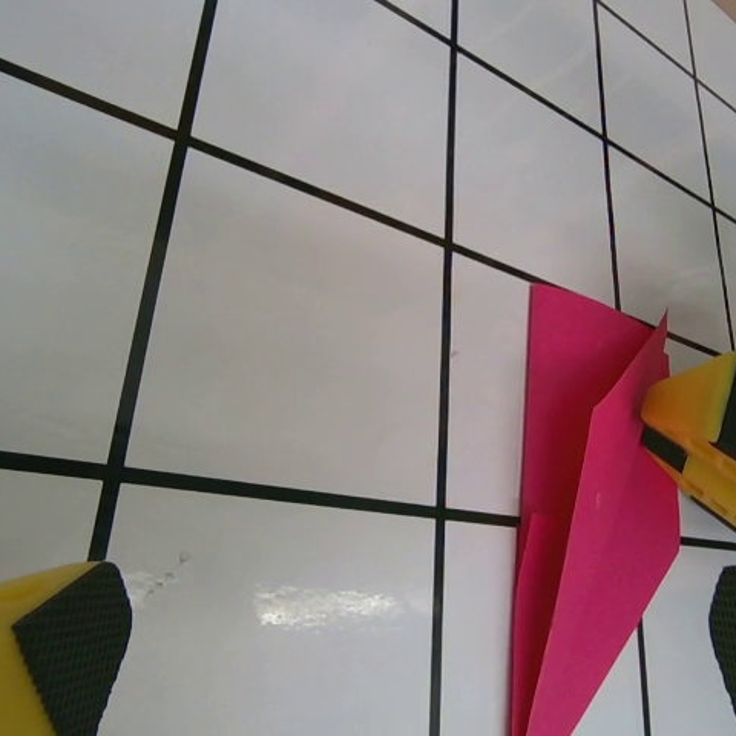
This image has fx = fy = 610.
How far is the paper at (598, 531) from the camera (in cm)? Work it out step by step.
Actual size ~ 16.1 cm
Edge pixels: (589, 702), (610, 308)
Size in the image = sqrt((610 - 589)**2 + (702 - 308)**2) = 395 px
Depth = focal length * actual size / size in the image = 610 * 16.1 / 395 = 24.9 cm
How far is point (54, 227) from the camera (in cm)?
15.4
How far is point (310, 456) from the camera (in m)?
0.178
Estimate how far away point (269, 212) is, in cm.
19.0
